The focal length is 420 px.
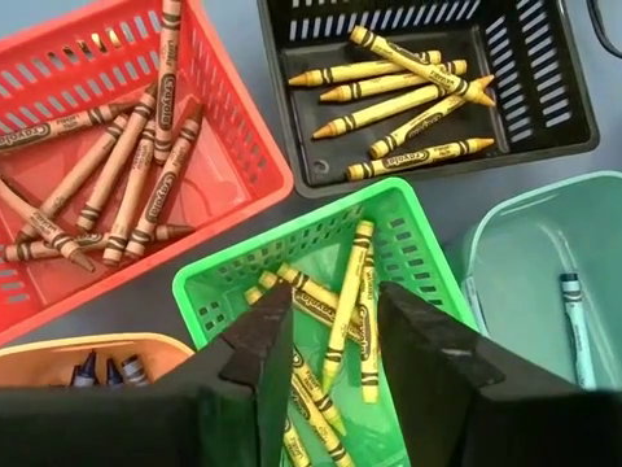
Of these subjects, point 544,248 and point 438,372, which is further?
point 544,248

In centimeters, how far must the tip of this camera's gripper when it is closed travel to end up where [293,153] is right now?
9.5

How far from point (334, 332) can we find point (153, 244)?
0.10 m

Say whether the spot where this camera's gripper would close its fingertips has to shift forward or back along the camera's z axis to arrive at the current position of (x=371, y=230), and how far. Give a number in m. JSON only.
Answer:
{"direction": "forward", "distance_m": 0.109}

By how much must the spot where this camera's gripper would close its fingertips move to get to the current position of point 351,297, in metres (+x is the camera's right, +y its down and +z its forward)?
(0.014, 0.015, 0.112)

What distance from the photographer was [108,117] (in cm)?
22.2

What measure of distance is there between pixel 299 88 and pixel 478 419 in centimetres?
21.6

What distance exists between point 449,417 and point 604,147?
27.3 centimetres

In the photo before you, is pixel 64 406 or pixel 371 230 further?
pixel 371 230

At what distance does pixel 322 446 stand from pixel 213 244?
0.396 feet

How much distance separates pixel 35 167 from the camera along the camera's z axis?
0.22 meters

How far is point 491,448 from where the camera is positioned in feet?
0.19

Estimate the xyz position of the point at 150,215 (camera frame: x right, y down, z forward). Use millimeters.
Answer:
(-81, -9, 210)

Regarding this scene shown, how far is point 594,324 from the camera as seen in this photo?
0.25 metres

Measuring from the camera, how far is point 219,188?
0.23 metres

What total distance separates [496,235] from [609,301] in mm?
70

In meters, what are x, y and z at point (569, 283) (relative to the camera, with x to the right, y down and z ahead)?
(0.148, 0.029, 0.247)

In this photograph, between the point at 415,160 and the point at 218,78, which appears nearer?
the point at 218,78

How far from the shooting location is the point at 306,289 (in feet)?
0.74

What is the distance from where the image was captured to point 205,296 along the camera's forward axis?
0.642 feet

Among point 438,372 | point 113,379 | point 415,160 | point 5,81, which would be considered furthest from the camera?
point 415,160

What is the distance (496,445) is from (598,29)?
303 mm

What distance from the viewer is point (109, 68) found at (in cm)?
20.9

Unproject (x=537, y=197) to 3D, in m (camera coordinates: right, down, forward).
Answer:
(0.110, -0.017, 0.209)

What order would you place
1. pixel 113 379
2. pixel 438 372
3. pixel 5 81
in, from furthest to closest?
pixel 113 379, pixel 5 81, pixel 438 372

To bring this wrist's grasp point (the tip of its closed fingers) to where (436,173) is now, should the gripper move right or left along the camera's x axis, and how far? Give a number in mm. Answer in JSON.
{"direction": "right", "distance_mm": 51}

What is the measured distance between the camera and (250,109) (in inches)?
7.20
